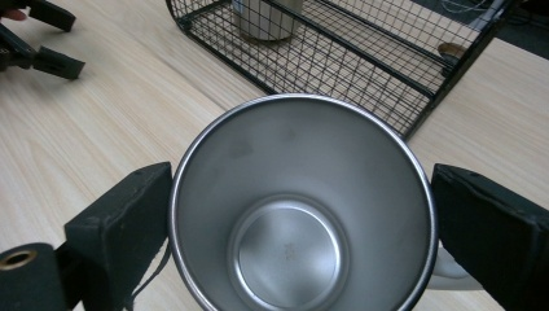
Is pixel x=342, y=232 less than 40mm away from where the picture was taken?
no

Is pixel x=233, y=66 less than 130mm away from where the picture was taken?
no

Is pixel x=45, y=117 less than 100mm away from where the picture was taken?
no

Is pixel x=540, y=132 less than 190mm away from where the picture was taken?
no

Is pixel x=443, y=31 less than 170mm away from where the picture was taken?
no

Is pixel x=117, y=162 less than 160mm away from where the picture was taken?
no

